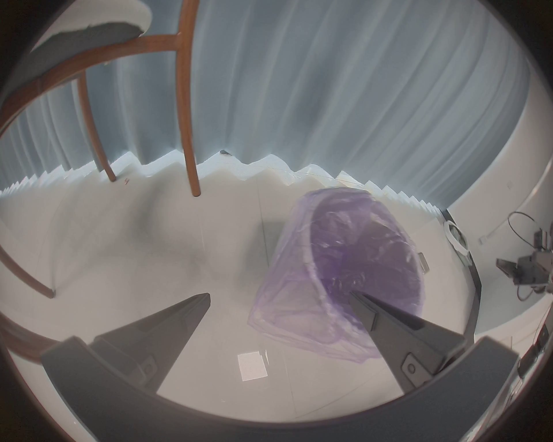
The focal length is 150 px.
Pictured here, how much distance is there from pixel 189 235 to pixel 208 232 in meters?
0.051

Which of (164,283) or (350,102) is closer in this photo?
(164,283)

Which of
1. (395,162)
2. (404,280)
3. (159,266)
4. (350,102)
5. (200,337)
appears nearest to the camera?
(404,280)

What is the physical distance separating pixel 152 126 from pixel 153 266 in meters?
0.400

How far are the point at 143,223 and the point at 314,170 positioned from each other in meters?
0.698

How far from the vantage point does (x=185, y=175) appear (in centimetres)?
45.9

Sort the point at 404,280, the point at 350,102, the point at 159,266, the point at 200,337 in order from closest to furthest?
the point at 404,280 → the point at 200,337 → the point at 159,266 → the point at 350,102

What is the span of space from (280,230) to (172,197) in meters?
0.349

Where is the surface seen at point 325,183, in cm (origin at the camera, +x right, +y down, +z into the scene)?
(23.3, -18.0, 67.4)

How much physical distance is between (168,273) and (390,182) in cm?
114.4

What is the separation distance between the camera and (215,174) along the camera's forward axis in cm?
50.1

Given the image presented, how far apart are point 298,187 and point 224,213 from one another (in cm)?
31.6

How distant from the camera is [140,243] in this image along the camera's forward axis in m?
0.293

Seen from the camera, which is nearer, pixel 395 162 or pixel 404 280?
pixel 404 280

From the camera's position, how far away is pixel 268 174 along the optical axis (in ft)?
1.925

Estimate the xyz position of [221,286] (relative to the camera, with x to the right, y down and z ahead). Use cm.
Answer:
(-12.6, 15.0, 31.3)

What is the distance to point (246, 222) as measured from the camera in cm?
42.7

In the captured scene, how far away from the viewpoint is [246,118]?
0.391 m

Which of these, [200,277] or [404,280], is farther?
[200,277]

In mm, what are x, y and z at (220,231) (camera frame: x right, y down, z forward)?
(-152, 28, 388)

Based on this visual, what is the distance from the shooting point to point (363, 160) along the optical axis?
0.632 m

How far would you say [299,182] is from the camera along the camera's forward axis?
0.613 m

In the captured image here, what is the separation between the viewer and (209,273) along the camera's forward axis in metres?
0.320
